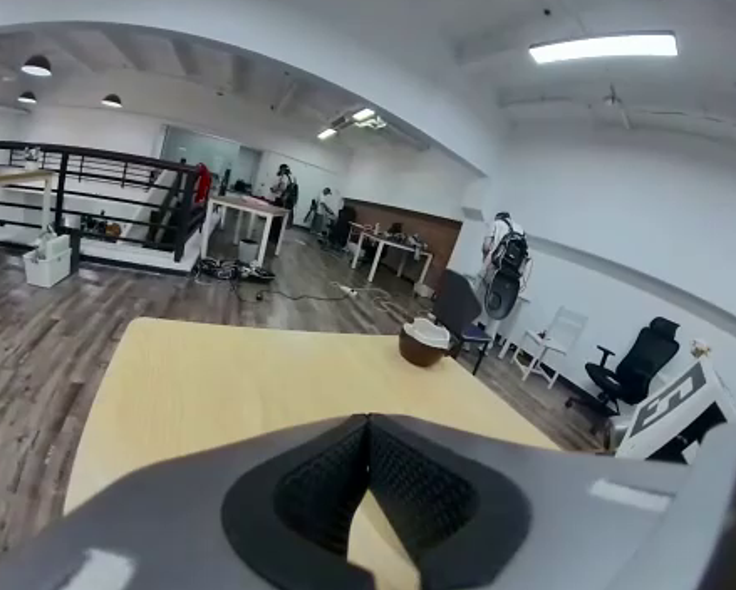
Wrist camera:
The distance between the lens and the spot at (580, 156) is 8.0ft.
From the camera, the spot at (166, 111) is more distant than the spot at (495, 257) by 5.4ft.
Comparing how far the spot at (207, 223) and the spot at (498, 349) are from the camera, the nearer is the spot at (207, 223).
